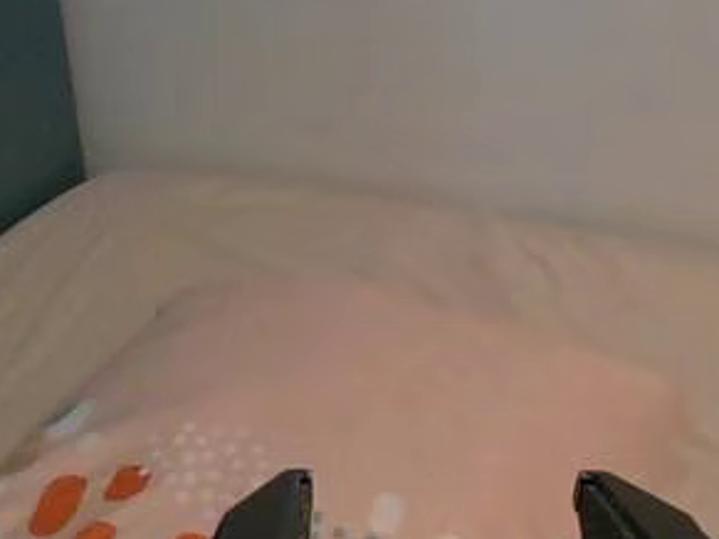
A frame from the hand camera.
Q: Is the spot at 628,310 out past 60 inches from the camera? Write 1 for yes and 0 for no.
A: 0
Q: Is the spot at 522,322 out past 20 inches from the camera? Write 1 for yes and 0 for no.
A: 1
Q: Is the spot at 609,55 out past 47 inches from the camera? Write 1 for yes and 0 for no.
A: 0
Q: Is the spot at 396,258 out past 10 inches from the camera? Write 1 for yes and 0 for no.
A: 1
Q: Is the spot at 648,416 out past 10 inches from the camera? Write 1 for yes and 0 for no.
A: 1
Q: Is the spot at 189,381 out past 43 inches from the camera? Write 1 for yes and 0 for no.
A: 0
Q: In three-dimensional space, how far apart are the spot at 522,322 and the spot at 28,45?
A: ~21.5 inches
